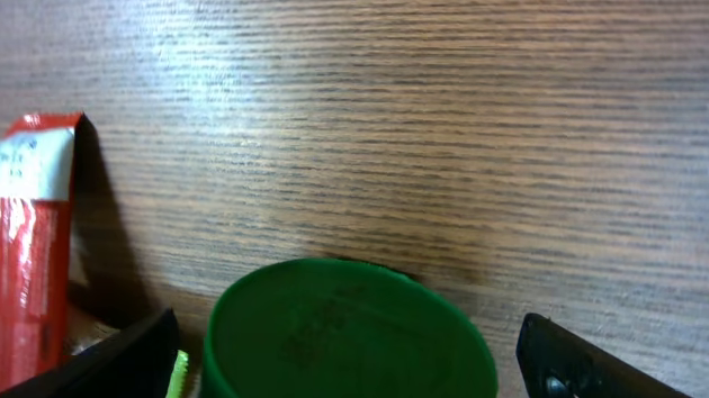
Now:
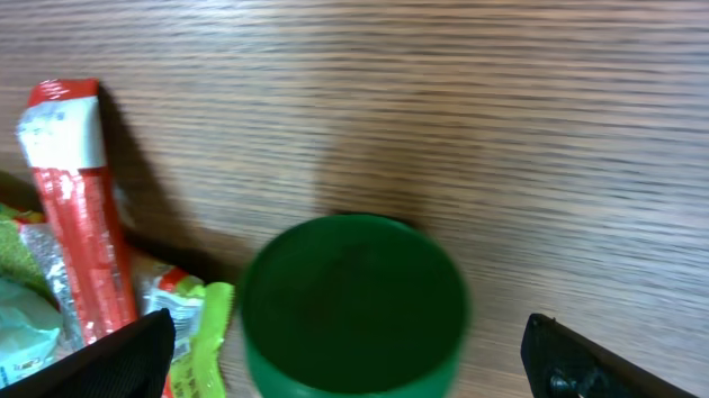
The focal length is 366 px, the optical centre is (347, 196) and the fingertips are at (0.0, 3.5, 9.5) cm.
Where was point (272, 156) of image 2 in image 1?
[252, 195]
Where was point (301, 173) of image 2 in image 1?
[281, 214]
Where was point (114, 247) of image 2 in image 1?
[52, 297]
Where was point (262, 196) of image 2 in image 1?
[236, 242]
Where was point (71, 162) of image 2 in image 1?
[28, 192]
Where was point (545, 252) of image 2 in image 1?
[550, 305]
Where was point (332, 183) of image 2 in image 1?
[315, 225]
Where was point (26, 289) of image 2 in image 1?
out of view
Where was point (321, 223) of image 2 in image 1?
[307, 263]
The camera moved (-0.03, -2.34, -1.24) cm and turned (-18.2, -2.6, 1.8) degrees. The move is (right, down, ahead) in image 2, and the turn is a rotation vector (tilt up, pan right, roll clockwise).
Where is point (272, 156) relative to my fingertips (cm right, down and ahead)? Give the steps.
Same point in image 1: (252, 195)
Lens distortion: small
Without the rotation = (252, 195) rotated by (18.2, 2.6, -1.8) degrees = (263, 78)
Parallax in y = 78 − 156 = -78 px
Pixels from centre = 78 − 196 = -118 px
Depth = (focal length × move down − pixels from centre × move ahead) ÷ parallax = (366 × (-2.34) − (-118) × (-1.24)) ÷ (-78) = (-856.44 − 146.32) ÷ (-78) = -1002.76 ÷ (-78) = 12.9 cm
Right of the camera = (x − centre x) × depth ÷ focal length = (272 − 347) × 12.9 ÷ 366 = -2.6 cm
Down from the camera = (y − centre y) × depth ÷ focal length = (156 − 196) × 12.9 ÷ 366 = -1.4 cm
Offset = (right, down, depth) − fingertips = (-2.6, -1.4, 12.9) − (0.0, 3.5, 9.5) = (-2.6, -4.9, 3.4) cm
Would the fingertips close on that exact spot? no
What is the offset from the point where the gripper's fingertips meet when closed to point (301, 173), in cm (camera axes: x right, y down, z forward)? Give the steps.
Same point in image 1: (281, 214)
Lens distortion: small
Without the rotation = (281, 214) rotated by (18.2, 2.6, -1.8) degrees = (295, 98)
Parallax in y = 98 − 173 = -75 px
Pixels from centre = 98 − 196 = -98 px
Depth = (focal length × move down − pixels from centre × move ahead) ÷ parallax = (366 × (-2.34) − (-98) × (-1.24)) ÷ (-75) = (-856.44 − 121.52) ÷ (-75) = -977.96 ÷ (-75) = 13.0 cm
Right of the camera = (x − centre x) × depth ÷ focal length = (301 − 347) × 13.0 ÷ 366 = -1.6 cm
Down from the camera = (y − centre y) × depth ÷ focal length = (173 − 196) × 13.0 ÷ 366 = -0.8 cm
Offset = (right, down, depth) − fingertips = (-1.6, -0.8, 13.0) − (0.0, 3.5, 9.5) = (-1.6, -4.3, 3.5) cm
Would the fingertips close on that exact spot? no
